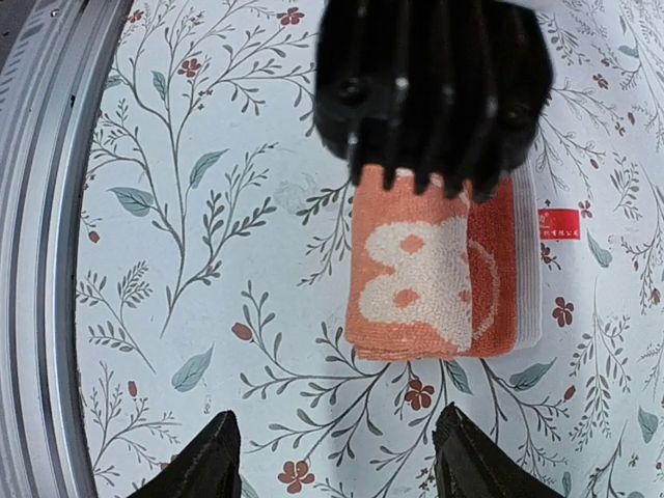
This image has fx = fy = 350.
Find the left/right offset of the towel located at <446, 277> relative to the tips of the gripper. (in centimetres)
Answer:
right: 3.8
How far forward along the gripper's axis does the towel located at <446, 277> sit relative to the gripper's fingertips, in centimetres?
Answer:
4.0
